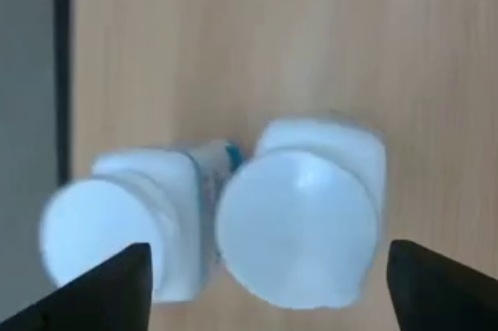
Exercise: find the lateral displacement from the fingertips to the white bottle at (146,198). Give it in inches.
Taken left-right from the claw, the white bottle at (146,198) is located 1.2 in left.
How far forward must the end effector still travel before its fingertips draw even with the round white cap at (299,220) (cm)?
Depth-wise, along the approach, the round white cap at (299,220) lies in front of the fingers by 1.0 cm.
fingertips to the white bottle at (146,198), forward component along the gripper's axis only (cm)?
Ignoring sideways offset, the white bottle at (146,198) is ahead of the fingertips along the gripper's axis by 2.1 cm.
